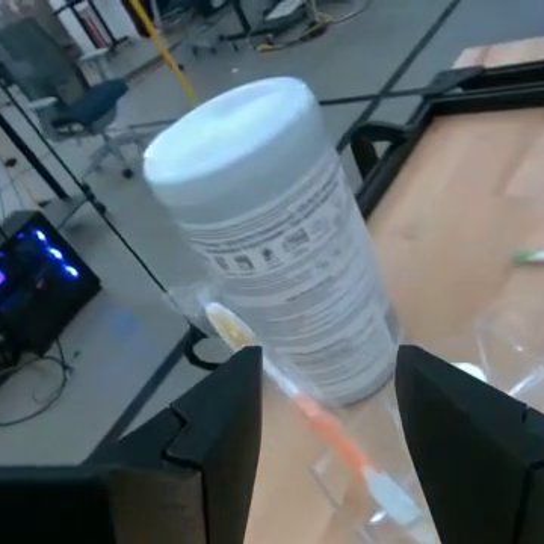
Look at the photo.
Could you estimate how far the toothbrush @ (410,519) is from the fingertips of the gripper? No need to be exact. Approx. 22 cm.
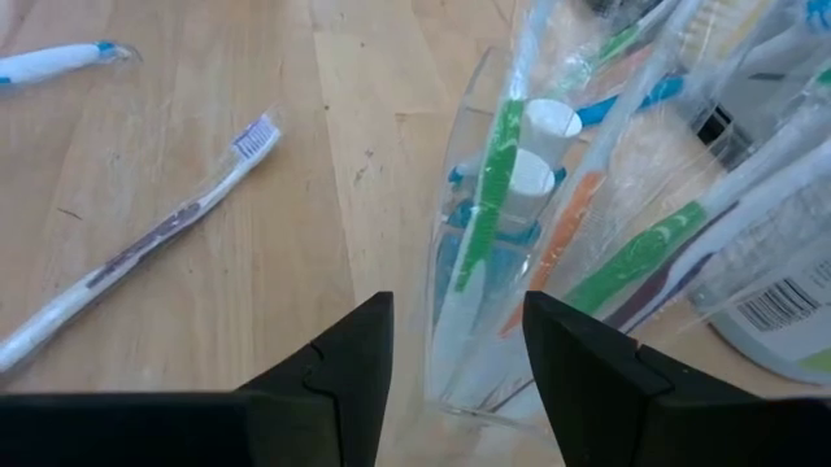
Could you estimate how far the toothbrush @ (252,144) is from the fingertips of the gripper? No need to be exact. Approx. 19 cm.
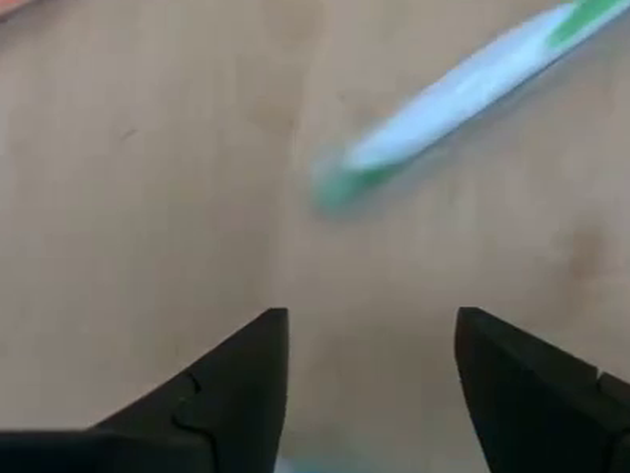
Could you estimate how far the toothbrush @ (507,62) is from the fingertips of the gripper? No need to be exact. Approx. 7 cm.
